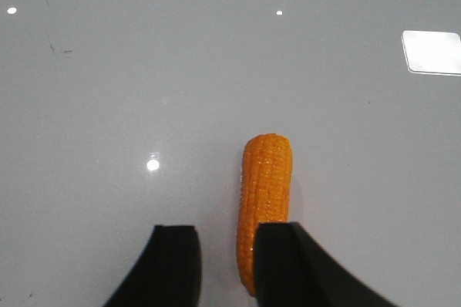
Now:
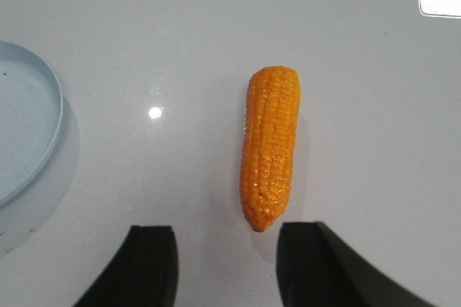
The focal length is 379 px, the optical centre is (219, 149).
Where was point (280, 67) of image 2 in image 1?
[273, 135]
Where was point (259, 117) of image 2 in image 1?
[254, 183]
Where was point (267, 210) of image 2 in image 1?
hidden
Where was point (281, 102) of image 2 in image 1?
[274, 168]
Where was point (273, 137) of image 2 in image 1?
[267, 202]
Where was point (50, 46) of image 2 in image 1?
[57, 113]
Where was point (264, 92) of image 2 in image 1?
[258, 158]
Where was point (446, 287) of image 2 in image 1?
out of view
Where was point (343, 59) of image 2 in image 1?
[332, 126]
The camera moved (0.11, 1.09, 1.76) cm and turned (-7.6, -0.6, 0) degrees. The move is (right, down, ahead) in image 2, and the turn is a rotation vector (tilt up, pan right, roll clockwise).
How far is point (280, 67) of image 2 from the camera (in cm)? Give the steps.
Match in image 1: (273, 135)
Lens distortion: small
Corrected for the turn = (273, 135) rotated by (7.6, 0.6, 0) degrees = (278, 84)
Parallax in y = 84 - 67 = 17 px
Pixels from centre = 84 - 149 = -65 px
Depth = (focal length · move down - pixels from centre · move ahead) / parallax = (379 · 1.09 - (-65) · 1.76) / 17 = (413.11 - (-114.4)) / 17 = 527.51 / 17 = 31.0 cm
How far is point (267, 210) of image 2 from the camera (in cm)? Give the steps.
Match in image 1: hidden, so can't triangulate
Depth by eye ≈ 26.9 cm
